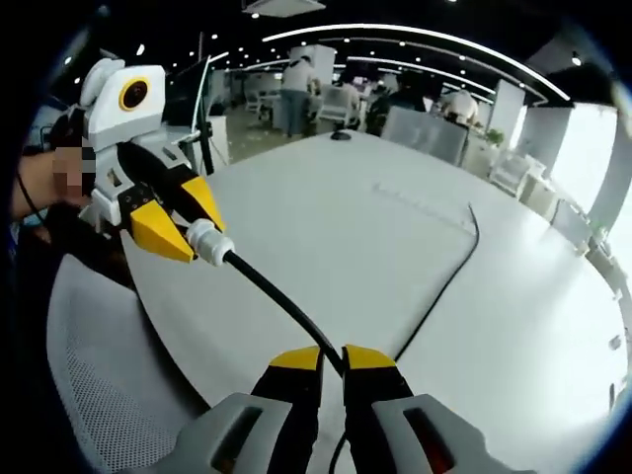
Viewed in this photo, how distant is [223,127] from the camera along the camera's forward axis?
1.54 m

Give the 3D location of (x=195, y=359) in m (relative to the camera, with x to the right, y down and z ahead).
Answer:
(-0.168, 0.147, 0.200)

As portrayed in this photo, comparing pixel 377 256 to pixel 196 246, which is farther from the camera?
pixel 377 256

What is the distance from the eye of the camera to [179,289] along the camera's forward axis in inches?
10.72

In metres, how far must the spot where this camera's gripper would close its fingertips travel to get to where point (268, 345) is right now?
0.15

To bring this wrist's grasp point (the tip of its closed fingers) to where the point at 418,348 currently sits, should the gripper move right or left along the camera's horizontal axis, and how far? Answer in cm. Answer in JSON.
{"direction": "right", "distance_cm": 12.1}

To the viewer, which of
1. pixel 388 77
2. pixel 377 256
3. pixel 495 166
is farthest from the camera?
pixel 388 77

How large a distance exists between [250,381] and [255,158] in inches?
26.68

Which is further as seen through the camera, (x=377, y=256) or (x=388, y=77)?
(x=388, y=77)

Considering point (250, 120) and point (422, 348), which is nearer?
point (422, 348)

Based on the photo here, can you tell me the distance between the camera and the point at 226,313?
0.26m

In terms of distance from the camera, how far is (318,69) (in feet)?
10.78

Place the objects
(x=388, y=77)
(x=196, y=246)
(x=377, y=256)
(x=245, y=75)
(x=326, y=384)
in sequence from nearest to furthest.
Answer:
(x=196, y=246) → (x=326, y=384) → (x=377, y=256) → (x=388, y=77) → (x=245, y=75)

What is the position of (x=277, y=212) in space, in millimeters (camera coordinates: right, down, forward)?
(-101, -69, 432)

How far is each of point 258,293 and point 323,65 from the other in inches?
197.86

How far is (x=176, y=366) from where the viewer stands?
0.628 feet

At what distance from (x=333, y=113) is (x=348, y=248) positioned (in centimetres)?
279.6

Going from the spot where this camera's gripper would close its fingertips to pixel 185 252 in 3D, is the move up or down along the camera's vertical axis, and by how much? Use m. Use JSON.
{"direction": "up", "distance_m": 0.058}

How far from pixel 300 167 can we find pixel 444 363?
61.3 centimetres

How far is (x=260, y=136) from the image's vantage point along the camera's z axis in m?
3.24

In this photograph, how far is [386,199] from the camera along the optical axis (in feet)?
1.66

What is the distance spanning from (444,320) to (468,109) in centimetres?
300.6

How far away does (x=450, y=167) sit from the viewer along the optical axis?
2.689 feet

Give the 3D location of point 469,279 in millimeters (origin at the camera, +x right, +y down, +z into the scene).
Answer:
(276, 66, 330)

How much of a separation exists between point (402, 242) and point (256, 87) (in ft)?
17.70

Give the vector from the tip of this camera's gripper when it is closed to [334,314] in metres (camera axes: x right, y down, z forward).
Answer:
(0.008, 0.032, 0.149)

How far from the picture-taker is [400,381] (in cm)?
6.7
